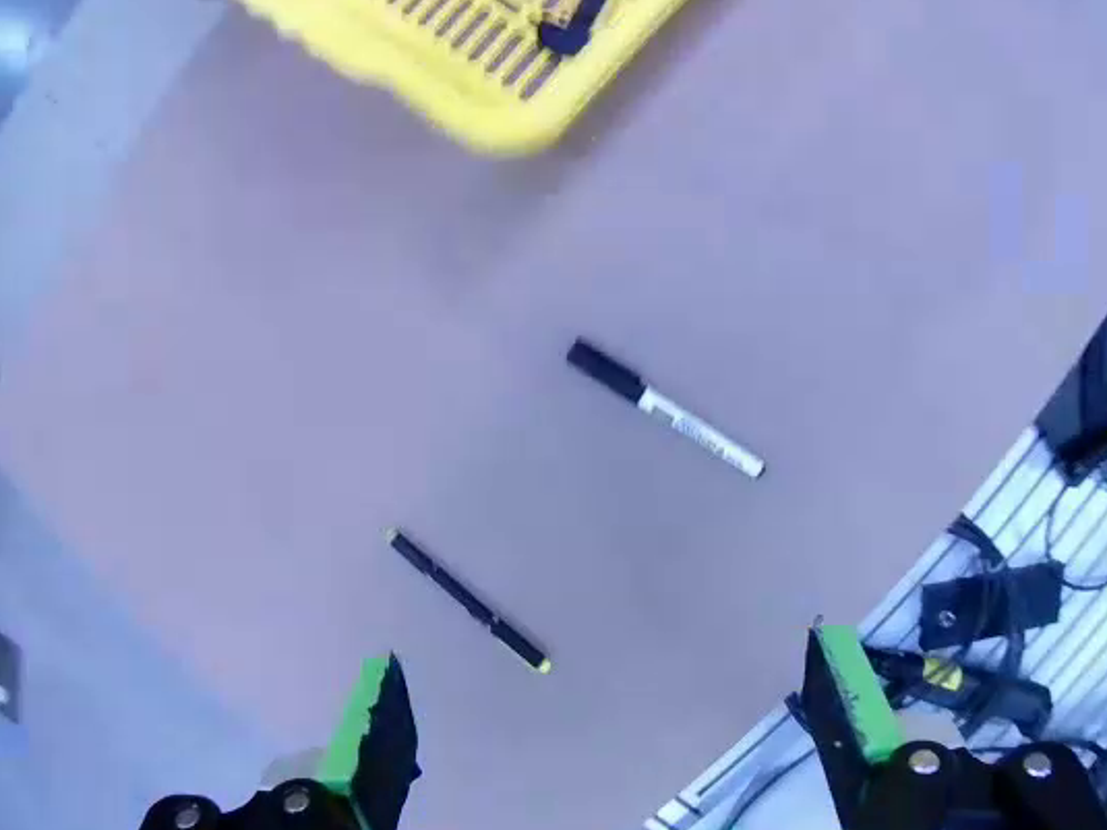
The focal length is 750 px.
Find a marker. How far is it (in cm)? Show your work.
Pixel: (615, 375)
Edge pixels: (572, 348), (763, 472)
Size in pixels = sqrt((763 - 572)^2 + (472 - 348)^2) = 228 px
True size: about 13.7 cm
Depth = focal length * true size / size in pixels = 750 * 13.7 / 228 = 45.1 cm
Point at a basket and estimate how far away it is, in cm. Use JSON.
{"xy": [427, 13], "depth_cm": 41.0}
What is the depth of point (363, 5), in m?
0.411
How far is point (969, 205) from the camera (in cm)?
41.0
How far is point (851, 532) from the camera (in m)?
0.449
